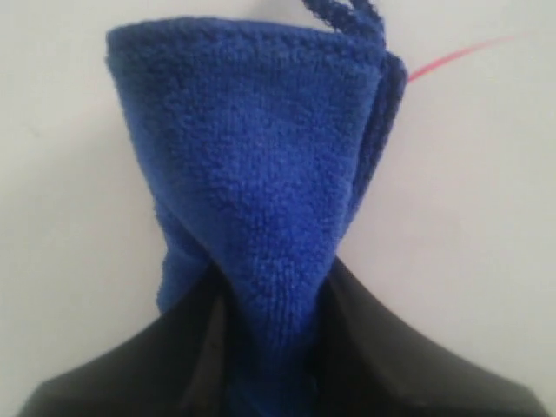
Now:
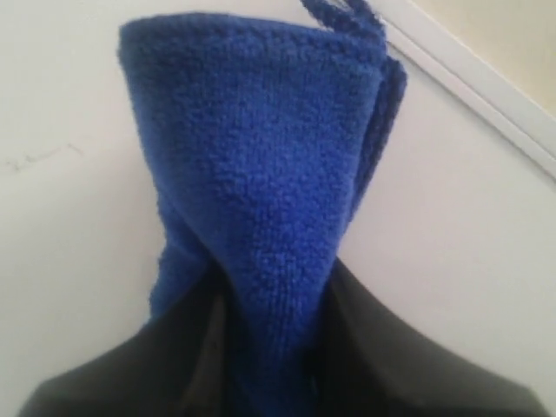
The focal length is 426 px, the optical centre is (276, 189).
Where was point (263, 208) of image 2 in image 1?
moved
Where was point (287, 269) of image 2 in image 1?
moved
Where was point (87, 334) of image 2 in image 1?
hidden
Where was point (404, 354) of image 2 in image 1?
on the gripper
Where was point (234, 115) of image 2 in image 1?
moved
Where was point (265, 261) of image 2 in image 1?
moved
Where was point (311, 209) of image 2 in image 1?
moved
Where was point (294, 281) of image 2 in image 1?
moved
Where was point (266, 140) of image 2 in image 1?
moved
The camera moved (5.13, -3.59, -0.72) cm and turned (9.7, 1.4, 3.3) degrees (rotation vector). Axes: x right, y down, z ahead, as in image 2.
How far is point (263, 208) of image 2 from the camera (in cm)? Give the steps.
Match in image 1: it moved, so can't triangulate
Depth by eye: about 8.9 cm
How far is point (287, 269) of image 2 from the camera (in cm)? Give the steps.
Match in image 1: it moved, so can't triangulate
Depth by eye: about 9.3 cm
